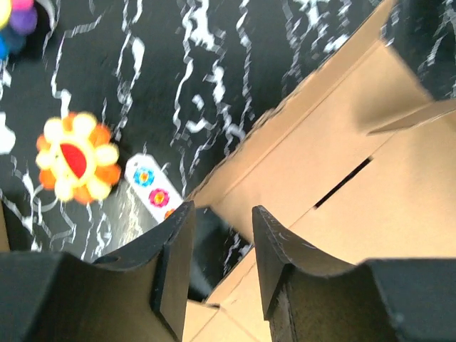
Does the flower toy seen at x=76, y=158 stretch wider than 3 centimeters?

Yes

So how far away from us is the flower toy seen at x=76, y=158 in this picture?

From the viewpoint of this photo, the flower toy seen at x=76, y=158 is 21 centimeters away.

